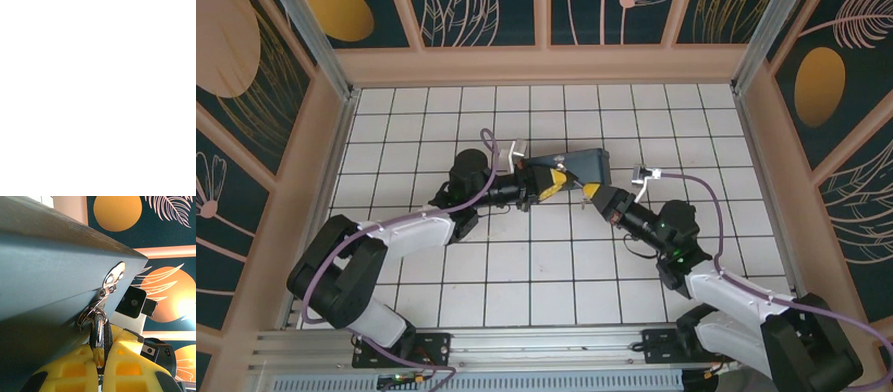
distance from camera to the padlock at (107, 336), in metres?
The camera depth at the padlock at (107, 336) is 0.095m.
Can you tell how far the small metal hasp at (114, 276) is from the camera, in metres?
In camera coordinates, the small metal hasp at (114, 276) has a depth of 0.115m.
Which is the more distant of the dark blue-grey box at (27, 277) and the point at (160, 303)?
Of the dark blue-grey box at (27, 277) and the point at (160, 303), the camera is farther from the point at (160, 303).
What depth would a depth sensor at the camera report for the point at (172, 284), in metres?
The point at (172, 284) appears at a camera distance of 0.641m.
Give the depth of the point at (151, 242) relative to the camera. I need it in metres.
Looking through the camera, the point at (151, 242) is about 0.616m away.
